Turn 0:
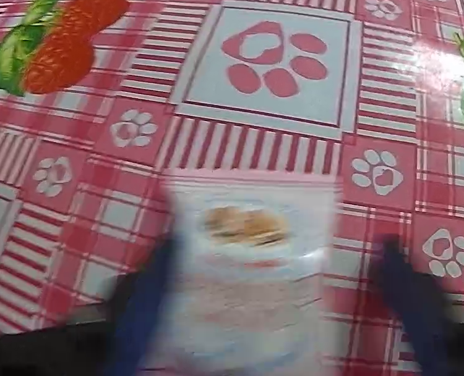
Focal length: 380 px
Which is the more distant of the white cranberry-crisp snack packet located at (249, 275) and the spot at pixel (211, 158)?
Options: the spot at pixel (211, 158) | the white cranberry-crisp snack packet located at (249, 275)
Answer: the spot at pixel (211, 158)
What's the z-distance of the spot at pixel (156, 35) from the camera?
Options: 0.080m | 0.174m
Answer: 0.174m
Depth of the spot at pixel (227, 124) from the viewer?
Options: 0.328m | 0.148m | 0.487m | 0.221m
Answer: 0.148m
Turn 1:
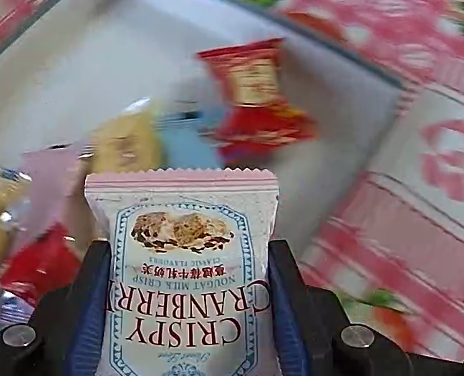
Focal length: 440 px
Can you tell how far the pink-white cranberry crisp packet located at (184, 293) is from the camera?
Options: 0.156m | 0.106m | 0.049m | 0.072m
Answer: 0.106m
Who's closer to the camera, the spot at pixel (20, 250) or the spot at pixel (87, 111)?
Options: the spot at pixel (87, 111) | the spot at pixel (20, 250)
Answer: the spot at pixel (20, 250)
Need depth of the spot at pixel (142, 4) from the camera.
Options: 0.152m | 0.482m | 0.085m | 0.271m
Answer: 0.271m
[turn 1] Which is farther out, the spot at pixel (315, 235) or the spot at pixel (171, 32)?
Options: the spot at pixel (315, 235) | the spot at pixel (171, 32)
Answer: the spot at pixel (171, 32)
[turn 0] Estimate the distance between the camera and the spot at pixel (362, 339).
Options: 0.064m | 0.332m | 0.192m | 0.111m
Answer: 0.111m
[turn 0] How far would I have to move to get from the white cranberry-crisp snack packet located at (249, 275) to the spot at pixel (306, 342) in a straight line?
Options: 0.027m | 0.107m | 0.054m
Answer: 0.027m
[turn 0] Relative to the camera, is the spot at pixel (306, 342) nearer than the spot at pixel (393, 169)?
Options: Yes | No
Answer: Yes
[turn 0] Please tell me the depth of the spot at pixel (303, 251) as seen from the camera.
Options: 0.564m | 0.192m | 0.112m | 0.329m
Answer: 0.112m
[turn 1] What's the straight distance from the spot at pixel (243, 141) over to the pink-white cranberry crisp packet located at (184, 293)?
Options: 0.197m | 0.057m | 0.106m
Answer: 0.106m
